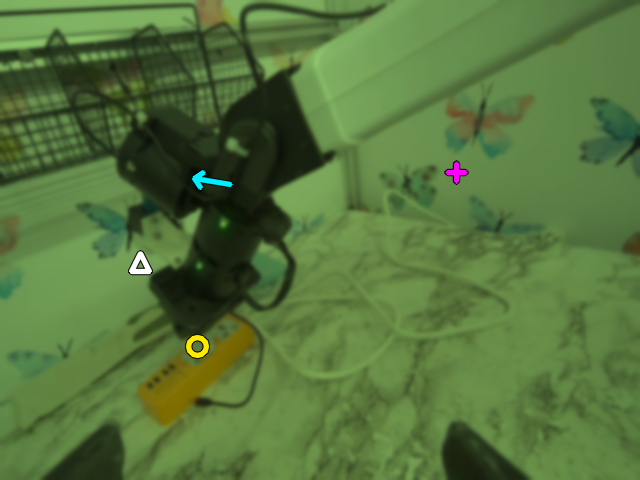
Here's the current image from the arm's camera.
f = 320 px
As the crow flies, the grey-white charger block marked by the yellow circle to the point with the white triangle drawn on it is 231 mm.
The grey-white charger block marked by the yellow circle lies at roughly 395 mm from the camera.
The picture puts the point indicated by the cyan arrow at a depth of 229 mm.
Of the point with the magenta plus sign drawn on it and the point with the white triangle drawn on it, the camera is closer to the point with the white triangle drawn on it.
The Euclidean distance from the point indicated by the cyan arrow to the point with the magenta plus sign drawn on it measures 640 mm.
